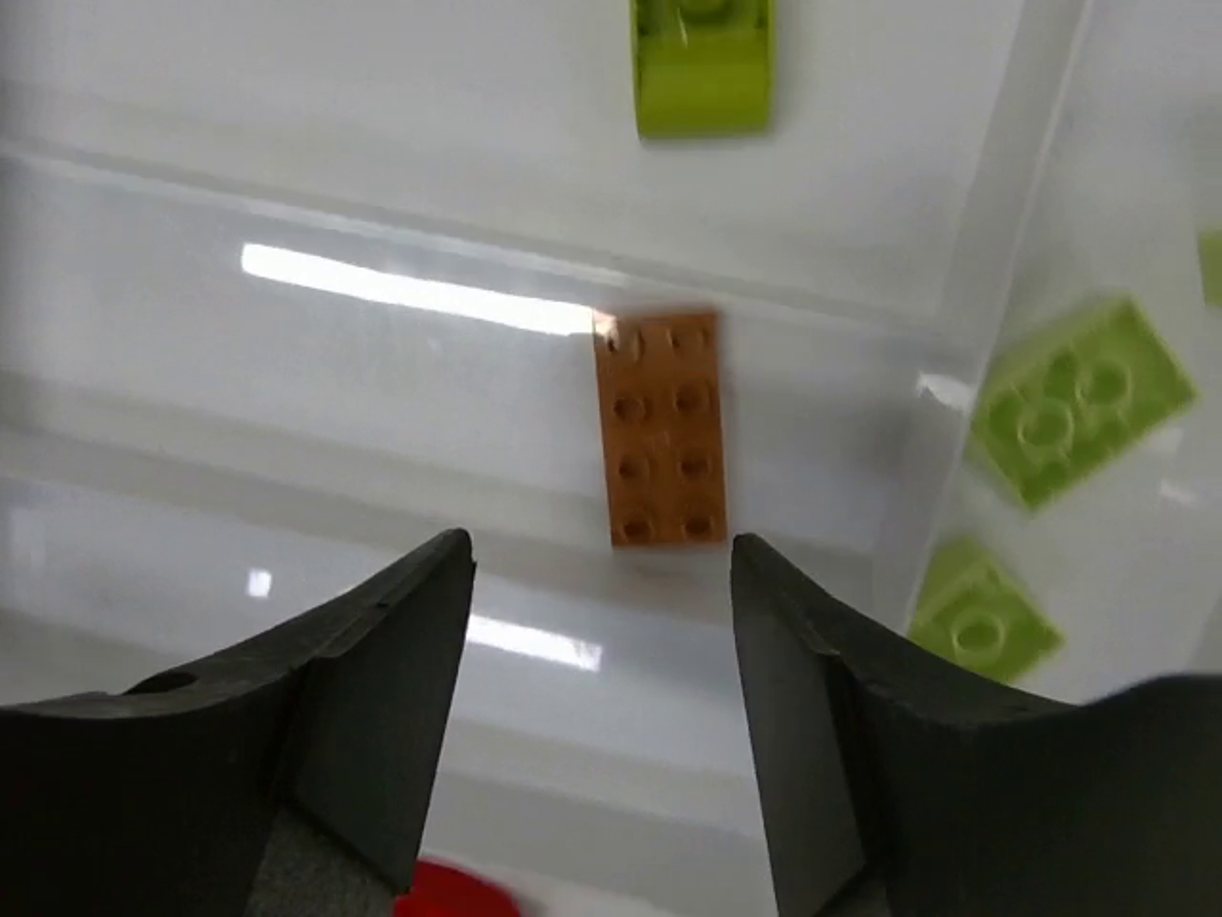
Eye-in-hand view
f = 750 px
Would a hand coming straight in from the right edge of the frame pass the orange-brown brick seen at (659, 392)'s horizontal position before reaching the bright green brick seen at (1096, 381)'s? no
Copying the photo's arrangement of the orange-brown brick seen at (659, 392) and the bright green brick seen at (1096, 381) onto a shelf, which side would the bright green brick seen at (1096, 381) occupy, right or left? right
